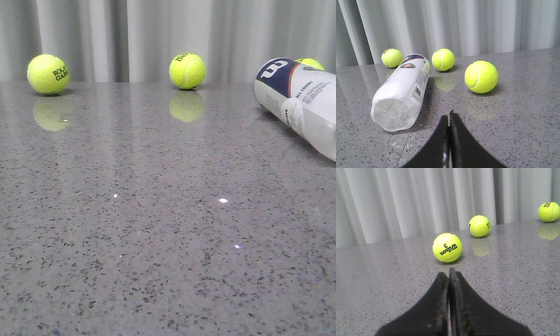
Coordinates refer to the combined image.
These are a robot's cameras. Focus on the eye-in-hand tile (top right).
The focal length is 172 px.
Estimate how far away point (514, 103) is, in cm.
30.7
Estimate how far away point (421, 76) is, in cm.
33.7
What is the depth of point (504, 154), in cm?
20.8
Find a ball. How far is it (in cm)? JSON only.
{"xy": [481, 76], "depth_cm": 32.5}
